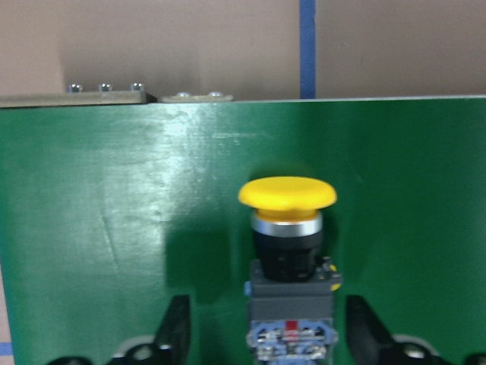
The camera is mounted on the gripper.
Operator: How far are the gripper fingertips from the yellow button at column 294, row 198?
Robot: 54 mm
